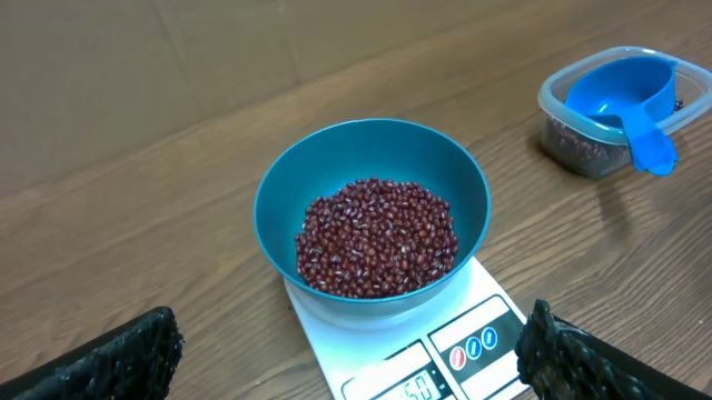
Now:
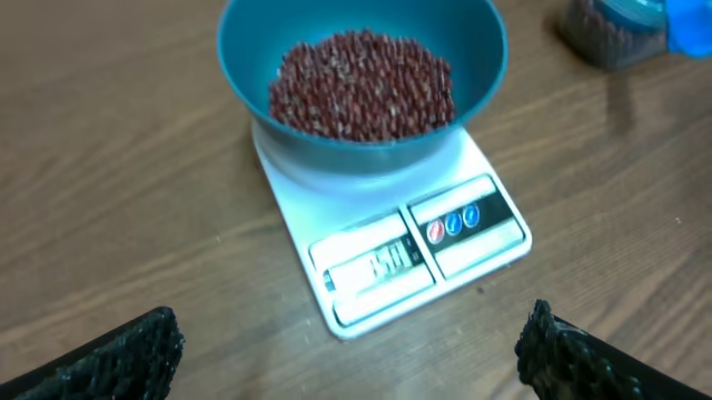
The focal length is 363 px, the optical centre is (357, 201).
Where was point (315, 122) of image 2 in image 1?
[336, 268]
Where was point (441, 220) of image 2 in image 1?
[461, 345]
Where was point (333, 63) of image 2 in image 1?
[347, 211]
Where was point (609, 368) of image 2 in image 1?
on the gripper
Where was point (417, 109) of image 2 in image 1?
[424, 246]
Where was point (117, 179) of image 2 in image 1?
hidden
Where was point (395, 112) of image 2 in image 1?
[405, 250]
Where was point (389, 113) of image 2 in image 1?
[400, 251]
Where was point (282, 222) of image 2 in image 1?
[314, 360]
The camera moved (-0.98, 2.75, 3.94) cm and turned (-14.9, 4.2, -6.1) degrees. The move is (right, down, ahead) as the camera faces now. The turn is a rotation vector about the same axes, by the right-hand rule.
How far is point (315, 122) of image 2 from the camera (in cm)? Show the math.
Same point in image 1: (336, 268)
Lens distortion: small
Without the rotation = (336, 268) rotated by (14.9, -4.2, 6.1) degrees = (308, 169)
Shift in y = 169 − 122 = 47 px
Pixels from centre = 169 − 201 = -32 px
Depth = (focal length × move down − pixels from centre × move ahead) ÷ shift = (363 × 2.75 − (-32) × 3.94) ÷ 47 = (998.25 − (-126.08)) ÷ 47 = 1124.33 ÷ 47 = 23.9 cm
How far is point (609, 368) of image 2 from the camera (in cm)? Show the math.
Same point in image 1: it moves with the camera, so can't triangulate
Depth ≈ 6.7 cm
